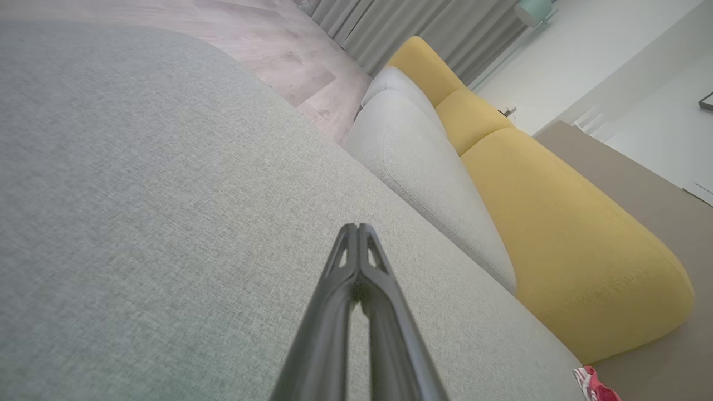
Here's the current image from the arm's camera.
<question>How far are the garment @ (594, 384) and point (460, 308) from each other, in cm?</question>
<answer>34.6</answer>
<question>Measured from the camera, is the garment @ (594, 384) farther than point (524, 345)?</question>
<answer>yes</answer>
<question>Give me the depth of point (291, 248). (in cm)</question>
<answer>19.8</answer>
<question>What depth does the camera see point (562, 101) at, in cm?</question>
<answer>170.1</answer>
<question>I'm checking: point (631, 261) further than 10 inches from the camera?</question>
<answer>yes</answer>
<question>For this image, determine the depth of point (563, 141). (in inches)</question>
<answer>58.6</answer>
